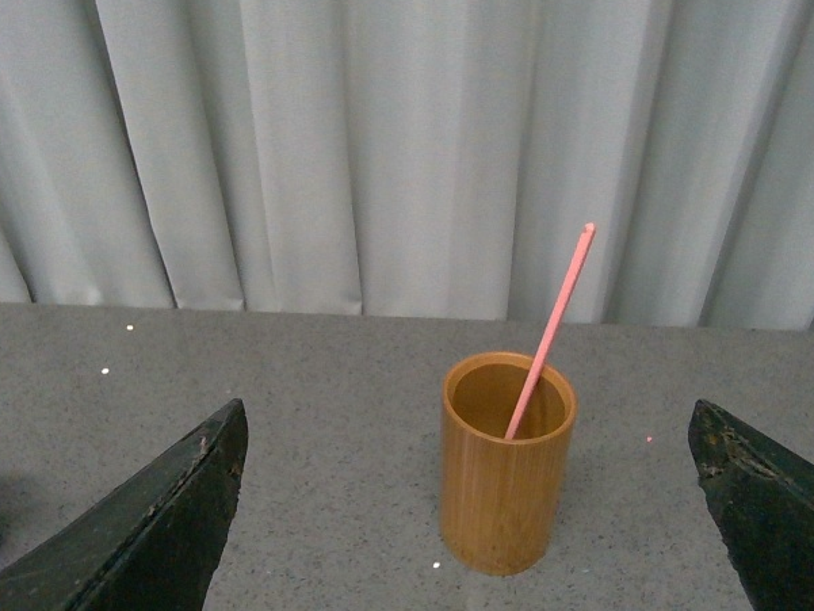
### If you want to line up with the cup at (501, 482), is it a left or a right move?
a) right
b) left
a

### How far from the camera would you say the cup at (501, 482) is?
a) 31.3 centimetres
b) 48.0 centimetres
c) 113.0 centimetres
d) 73.6 centimetres
a

### wrist view, fingers at the cup at (501, 482), up or down?
a) down
b) up
a

